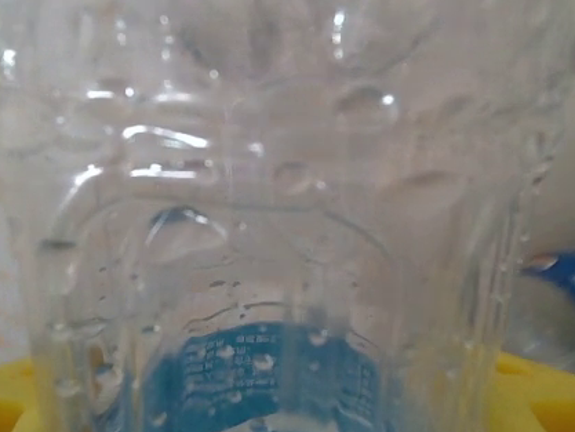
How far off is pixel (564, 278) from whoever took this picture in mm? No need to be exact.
approx. 280 mm
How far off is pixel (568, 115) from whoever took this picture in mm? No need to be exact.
approx. 289 mm
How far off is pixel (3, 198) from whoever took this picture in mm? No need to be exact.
approx. 531 mm
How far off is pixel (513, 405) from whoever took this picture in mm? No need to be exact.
approx. 73 mm
